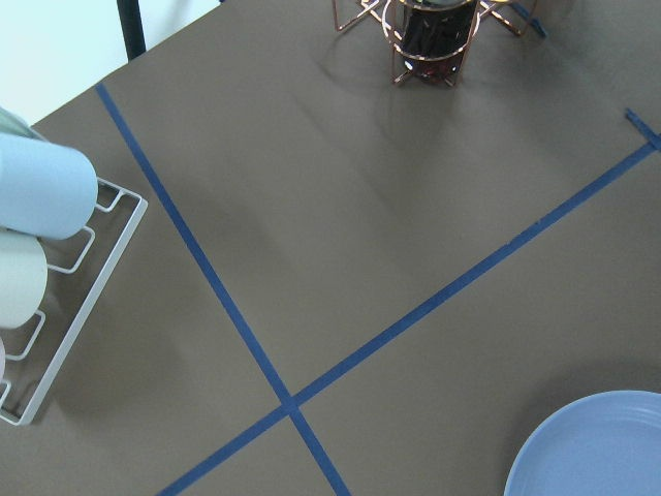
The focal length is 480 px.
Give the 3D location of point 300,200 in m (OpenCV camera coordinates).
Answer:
(-0.029, -0.047, 0.455)

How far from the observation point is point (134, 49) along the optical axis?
22.39 inches

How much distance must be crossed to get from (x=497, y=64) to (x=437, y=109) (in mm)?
75

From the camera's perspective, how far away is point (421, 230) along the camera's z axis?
43.3cm

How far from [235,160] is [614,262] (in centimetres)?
35.4

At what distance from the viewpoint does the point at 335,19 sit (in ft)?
1.64

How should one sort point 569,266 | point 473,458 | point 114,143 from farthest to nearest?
point 114,143 > point 569,266 > point 473,458

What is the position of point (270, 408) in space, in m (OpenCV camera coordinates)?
(-0.051, 0.133, 0.404)

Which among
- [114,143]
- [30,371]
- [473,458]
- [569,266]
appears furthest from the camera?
[114,143]

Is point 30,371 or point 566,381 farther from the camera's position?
point 30,371

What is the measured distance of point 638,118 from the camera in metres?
0.44

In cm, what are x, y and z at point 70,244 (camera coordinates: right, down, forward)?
(-25.3, -0.6, 46.7)

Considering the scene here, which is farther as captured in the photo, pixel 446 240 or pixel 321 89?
pixel 321 89

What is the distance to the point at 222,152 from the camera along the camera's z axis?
1.568 feet

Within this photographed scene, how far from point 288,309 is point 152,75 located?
0.30m

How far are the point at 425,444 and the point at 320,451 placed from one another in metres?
0.08

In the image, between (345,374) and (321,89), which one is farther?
(321,89)

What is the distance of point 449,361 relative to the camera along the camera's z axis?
0.40m

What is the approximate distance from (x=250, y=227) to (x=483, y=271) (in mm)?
215

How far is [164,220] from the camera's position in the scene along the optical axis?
465mm

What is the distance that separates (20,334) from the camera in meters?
0.44

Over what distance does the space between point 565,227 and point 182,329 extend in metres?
0.35

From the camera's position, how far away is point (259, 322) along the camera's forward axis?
0.43 metres
